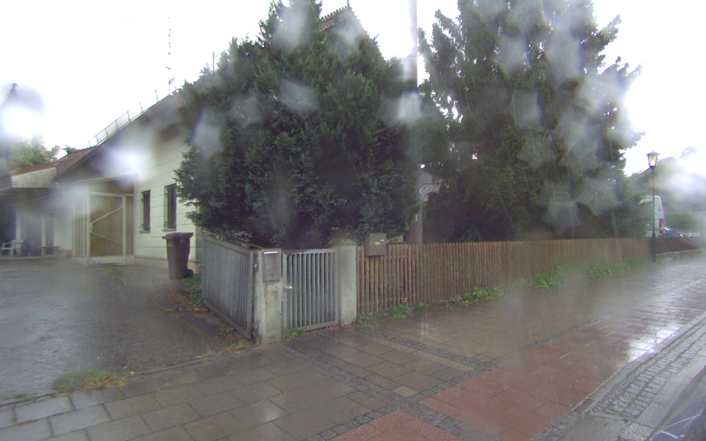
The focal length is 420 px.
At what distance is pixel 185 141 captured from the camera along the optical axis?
652cm

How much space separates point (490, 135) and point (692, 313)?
7.44 m

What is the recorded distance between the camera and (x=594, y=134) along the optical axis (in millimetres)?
11348

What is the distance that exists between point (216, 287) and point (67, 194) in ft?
32.5

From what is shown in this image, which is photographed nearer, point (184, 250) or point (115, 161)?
point (184, 250)

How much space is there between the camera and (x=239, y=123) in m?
5.81

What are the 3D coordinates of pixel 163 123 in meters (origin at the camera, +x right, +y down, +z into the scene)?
(-5.00, -2.48, 10.88)

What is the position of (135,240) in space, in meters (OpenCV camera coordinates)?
(-6.59, 0.57, 12.41)

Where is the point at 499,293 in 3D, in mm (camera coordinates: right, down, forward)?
(2911, 1407, 8434)

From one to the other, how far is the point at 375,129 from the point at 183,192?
3.25 m

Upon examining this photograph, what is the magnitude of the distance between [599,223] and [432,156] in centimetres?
850

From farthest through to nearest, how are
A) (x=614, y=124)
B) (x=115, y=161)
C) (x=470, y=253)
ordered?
(x=115, y=161) > (x=614, y=124) > (x=470, y=253)

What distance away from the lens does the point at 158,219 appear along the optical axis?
36.3ft

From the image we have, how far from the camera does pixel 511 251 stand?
9058 millimetres

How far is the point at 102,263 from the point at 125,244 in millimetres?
781

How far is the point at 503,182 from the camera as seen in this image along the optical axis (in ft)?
33.8

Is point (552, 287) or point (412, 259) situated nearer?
point (412, 259)

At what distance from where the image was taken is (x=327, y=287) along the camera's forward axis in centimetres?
649

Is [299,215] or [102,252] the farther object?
[102,252]

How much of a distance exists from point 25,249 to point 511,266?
2471 cm

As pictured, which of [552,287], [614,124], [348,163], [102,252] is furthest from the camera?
[102,252]

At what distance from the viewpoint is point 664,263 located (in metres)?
16.1

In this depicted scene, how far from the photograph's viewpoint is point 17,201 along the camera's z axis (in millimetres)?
21980
